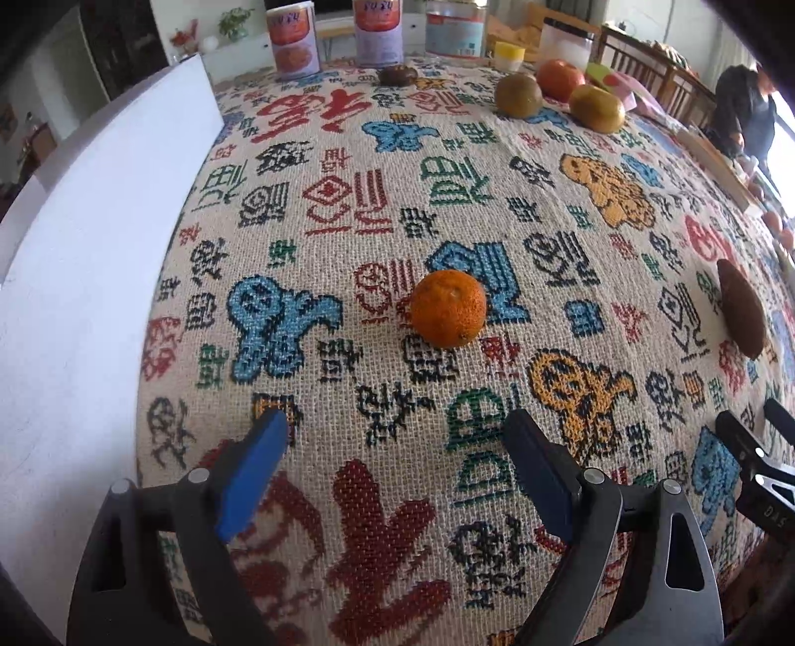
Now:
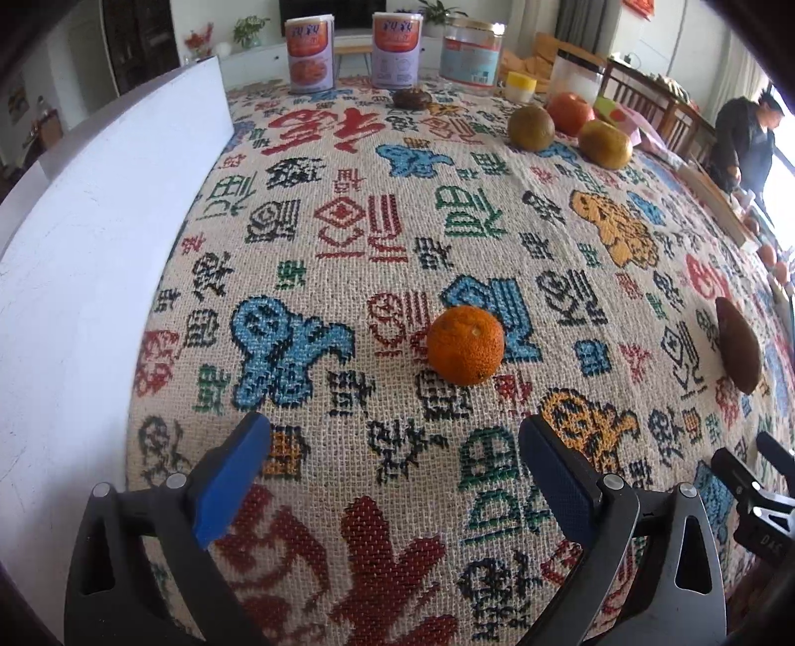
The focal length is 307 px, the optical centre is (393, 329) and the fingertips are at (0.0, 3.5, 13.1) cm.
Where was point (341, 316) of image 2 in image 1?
[329, 288]
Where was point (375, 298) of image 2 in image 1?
[362, 269]
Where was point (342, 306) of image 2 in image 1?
[330, 278]
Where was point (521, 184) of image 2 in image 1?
[509, 151]
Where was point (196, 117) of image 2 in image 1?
[183, 114]
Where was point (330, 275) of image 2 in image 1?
[318, 250]
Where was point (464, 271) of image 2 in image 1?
[449, 237]
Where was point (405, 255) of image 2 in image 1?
[390, 226]
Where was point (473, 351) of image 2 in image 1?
[452, 313]
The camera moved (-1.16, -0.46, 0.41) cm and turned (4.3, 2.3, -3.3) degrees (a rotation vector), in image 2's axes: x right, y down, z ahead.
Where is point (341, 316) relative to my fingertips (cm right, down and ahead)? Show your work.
In image 1: (329, 288)
Lens distortion: small
Corrected for the turn = (329, 288) rotated by (-4.3, -2.3, 3.3) degrees = (318, 307)
Parallax in x = 318 - 341 = -23 px
Pixels from centre = 318 - 393 = -75 px
Depth = (focal length · move right - pixels from centre · move ahead) / parallax = (307 · (-1.16) - (-75) · 0.41) / (-23) = (-356.12 - (-30.75)) / (-23) = -325.37 / (-23) = 14.1 cm
Right of the camera = (x - centre x) · depth / focal length = (341 - 393) · 14.1 / 307 = -2.4 cm
Down from the camera = (y - centre y) · depth / focal length = (316 - 329) · 14.1 / 307 = -0.6 cm
Offset = (right, down, depth) - fingertips = (-2.4, -0.6, 14.1) - (0.0, 3.5, 13.1) = (-2.4, -4.1, 1.0) cm
Between the fingers? no
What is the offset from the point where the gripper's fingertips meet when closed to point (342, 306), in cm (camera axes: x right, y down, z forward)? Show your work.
In image 1: (330, 278)
Lens distortion: small
Corrected for the turn = (330, 278) rotated by (-4.3, -2.3, 3.3) degrees = (320, 297)
Parallax in x = 320 - 342 = -22 px
Pixels from centre = 320 - 393 = -73 px
Depth = (focal length · move right - pixels from centre · move ahead) / parallax = (307 · (-1.16) - (-73) · 0.41) / (-22) = (-356.12 - (-29.93)) / (-22) = -326.19 / (-22) = 14.8 cm
Right of the camera = (x - centre x) · depth / focal length = (342 - 393) · 14.8 / 307 = -2.5 cm
Down from the camera = (y - centre y) · depth / focal length = (306 - 329) · 14.8 / 307 = -1.1 cm
Offset = (right, down, depth) - fingertips = (-2.5, -1.1, 14.8) - (0.0, 3.5, 13.1) = (-2.5, -4.6, 1.7) cm
Between the fingers? no
